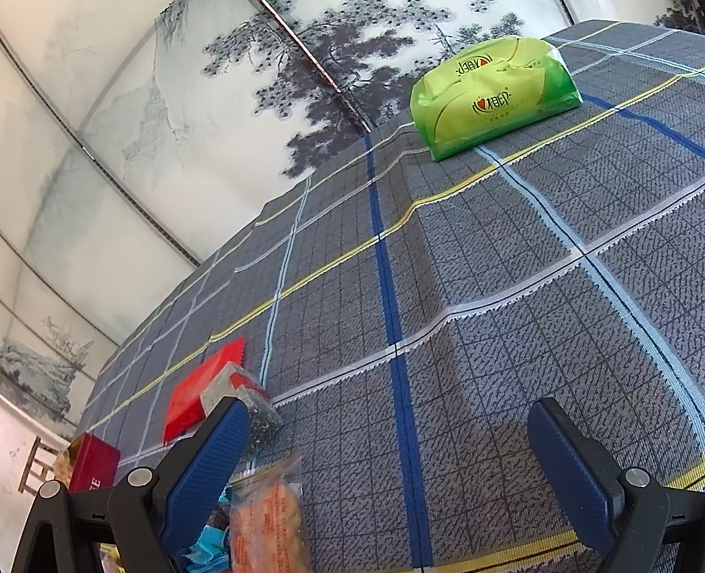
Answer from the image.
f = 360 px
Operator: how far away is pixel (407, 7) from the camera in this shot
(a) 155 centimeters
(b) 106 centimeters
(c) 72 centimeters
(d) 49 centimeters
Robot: (d)
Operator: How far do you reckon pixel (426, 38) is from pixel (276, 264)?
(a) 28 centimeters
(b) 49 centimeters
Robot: (b)
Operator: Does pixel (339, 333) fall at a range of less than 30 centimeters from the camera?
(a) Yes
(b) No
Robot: (a)
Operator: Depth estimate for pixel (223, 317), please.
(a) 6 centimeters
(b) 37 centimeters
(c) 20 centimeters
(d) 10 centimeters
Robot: (b)
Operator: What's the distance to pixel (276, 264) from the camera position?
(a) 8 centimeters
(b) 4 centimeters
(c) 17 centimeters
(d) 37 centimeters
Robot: (d)
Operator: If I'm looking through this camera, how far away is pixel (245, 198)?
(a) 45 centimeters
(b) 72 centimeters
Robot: (b)
